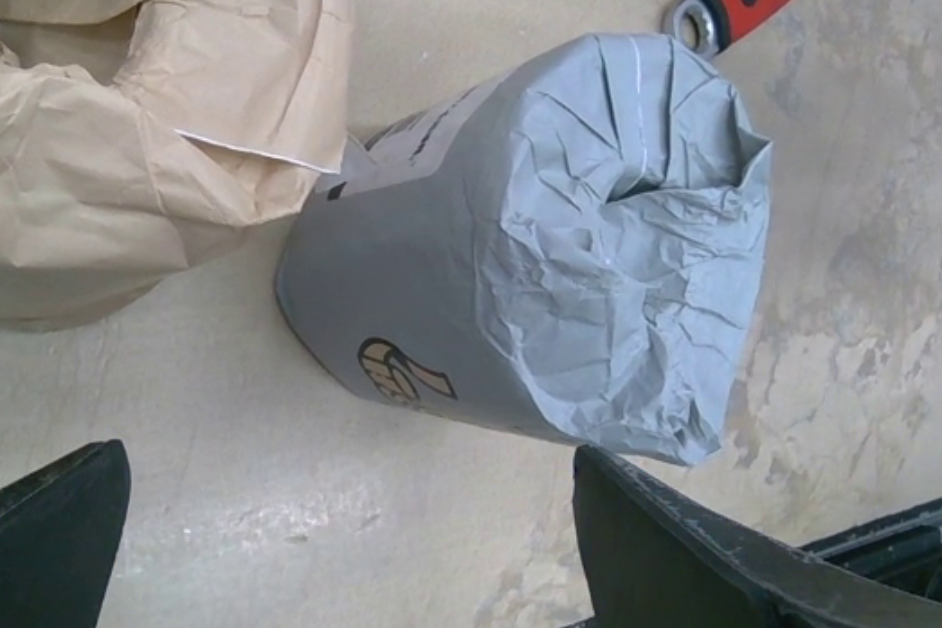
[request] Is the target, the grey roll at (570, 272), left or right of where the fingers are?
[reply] From what I can see, right.
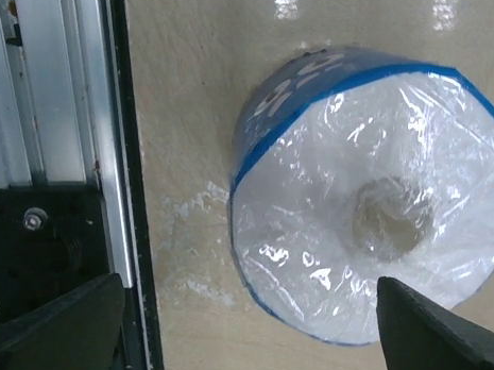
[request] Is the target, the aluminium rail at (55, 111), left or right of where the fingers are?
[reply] From what I can see, left.
